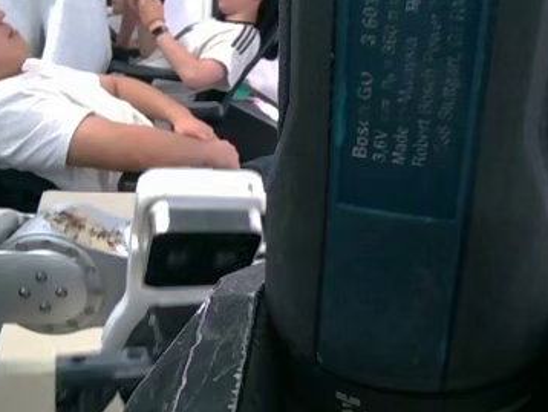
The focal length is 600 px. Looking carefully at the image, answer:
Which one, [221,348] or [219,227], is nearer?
[221,348]

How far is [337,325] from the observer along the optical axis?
6.7 centimetres

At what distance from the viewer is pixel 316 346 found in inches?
2.74

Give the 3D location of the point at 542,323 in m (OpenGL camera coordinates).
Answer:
(0.032, -0.014, -0.067)

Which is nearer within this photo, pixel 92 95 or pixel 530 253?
pixel 530 253

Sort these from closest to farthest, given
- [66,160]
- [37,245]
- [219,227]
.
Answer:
1. [219,227]
2. [37,245]
3. [66,160]

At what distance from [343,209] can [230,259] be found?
0.522ft

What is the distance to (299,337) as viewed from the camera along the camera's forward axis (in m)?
0.071

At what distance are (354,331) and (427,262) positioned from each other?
0.039ft

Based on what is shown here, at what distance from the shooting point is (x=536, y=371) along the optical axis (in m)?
0.071

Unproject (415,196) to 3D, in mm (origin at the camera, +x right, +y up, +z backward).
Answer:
(14, 1, -60)

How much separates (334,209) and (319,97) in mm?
12

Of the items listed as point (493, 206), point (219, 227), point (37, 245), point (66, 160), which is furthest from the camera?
point (66, 160)

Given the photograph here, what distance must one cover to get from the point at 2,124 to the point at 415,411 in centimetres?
112.2

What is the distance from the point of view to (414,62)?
0.057 meters

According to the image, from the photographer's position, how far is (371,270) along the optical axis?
0.207 ft

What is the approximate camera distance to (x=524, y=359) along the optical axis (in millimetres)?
68

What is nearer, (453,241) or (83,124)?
(453,241)

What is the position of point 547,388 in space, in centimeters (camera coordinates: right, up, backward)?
(3.6, -2.4, -7.6)

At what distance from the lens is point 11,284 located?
312 mm

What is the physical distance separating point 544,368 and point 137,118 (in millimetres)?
1300

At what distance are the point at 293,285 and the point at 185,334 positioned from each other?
0.047ft

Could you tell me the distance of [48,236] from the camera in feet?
1.020
